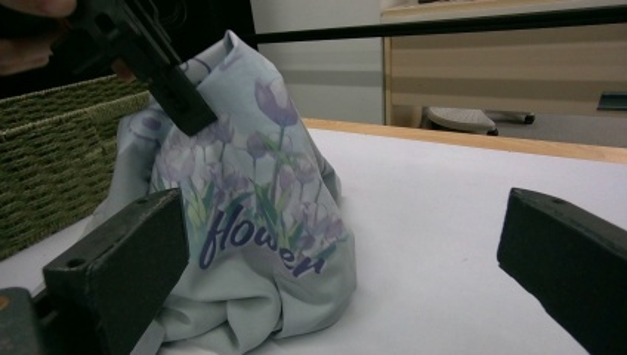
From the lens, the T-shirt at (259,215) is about 8.0 in away.
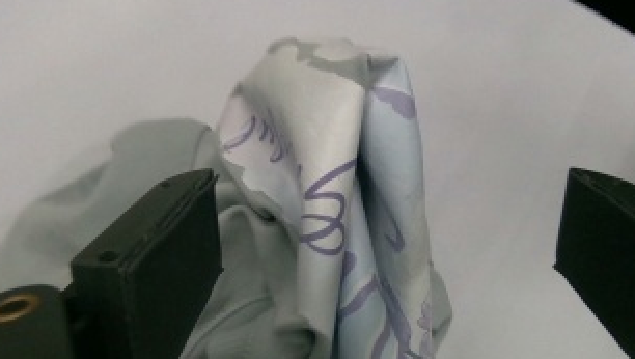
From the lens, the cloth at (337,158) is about 3.6 in away.
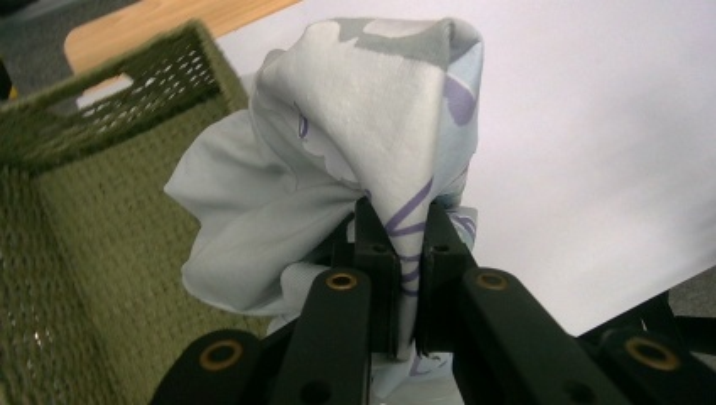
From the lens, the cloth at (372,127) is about 3.5 in away.
